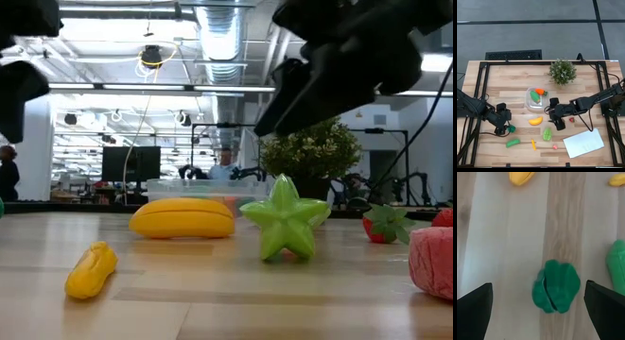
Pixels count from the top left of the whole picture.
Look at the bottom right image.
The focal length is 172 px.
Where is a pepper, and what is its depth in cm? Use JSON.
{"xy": [556, 285], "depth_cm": 15.0}
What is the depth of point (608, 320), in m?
0.080
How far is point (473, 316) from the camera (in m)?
0.075
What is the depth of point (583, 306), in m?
0.199
